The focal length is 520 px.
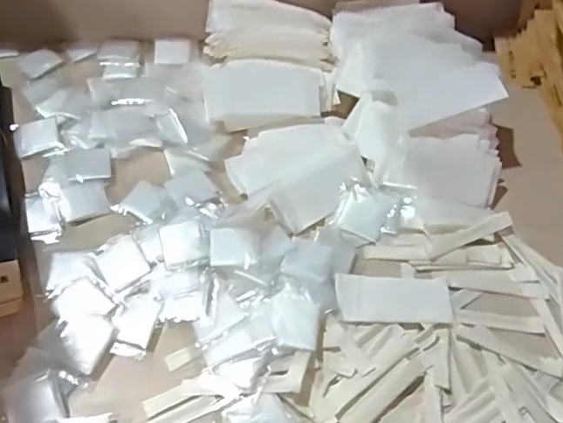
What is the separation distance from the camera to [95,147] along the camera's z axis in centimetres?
51.0

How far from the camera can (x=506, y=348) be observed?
0.433m

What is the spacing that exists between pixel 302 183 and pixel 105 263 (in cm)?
19.6

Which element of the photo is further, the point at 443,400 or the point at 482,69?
the point at 482,69

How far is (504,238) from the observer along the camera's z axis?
48.7cm

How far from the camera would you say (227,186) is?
49.9cm

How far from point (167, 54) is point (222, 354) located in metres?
0.351

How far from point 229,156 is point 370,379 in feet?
0.818

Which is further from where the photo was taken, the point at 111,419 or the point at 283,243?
the point at 283,243

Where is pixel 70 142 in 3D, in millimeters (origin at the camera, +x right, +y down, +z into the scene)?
(-213, -70, 510)

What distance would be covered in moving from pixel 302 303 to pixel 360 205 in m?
0.119

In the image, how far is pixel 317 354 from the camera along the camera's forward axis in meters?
0.406

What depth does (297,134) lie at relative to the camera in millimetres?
520

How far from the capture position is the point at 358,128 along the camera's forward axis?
51.0cm

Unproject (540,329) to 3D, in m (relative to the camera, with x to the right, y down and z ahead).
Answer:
(0.217, 0.098, 0.443)

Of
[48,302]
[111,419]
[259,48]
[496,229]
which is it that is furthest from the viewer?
[259,48]

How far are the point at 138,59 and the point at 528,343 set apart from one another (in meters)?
0.479

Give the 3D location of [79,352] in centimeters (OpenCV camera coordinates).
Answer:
(-15.8, 11.1, 39.7)

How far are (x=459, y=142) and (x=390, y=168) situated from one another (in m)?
0.072

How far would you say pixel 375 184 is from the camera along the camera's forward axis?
50.0 cm

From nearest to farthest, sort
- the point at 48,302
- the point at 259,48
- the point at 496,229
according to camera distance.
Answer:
1. the point at 48,302
2. the point at 496,229
3. the point at 259,48

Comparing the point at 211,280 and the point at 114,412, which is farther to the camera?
the point at 211,280

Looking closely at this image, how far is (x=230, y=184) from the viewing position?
1.644ft
